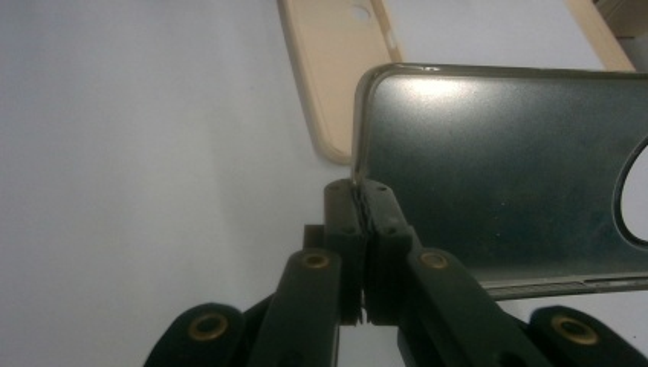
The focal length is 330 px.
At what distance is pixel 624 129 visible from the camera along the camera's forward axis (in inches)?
4.08

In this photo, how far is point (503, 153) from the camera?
10.3cm

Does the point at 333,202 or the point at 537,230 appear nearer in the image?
the point at 333,202

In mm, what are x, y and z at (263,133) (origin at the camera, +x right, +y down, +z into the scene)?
(-36, -30, 203)

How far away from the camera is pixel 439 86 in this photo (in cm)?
9.4

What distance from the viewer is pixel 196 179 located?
183 millimetres

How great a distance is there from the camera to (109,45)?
0.20 m

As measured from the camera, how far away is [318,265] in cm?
6.8

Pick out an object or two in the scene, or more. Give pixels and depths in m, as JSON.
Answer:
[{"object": "dark phone case", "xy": [506, 170], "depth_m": 0.105}, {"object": "tan phone case", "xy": [336, 69], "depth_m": 0.233}]

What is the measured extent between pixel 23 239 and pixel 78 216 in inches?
0.90

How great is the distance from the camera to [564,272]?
0.12 metres

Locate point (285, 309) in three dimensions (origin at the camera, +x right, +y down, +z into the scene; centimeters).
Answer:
(-0.6, 2.1, 5.5)

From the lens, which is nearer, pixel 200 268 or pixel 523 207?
pixel 523 207

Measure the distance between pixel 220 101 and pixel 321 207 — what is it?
0.292 feet

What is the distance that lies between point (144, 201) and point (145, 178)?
0.042 ft

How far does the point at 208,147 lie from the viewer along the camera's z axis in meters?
0.19

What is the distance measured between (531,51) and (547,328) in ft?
1.07

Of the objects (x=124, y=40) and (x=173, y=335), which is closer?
(x=173, y=335)
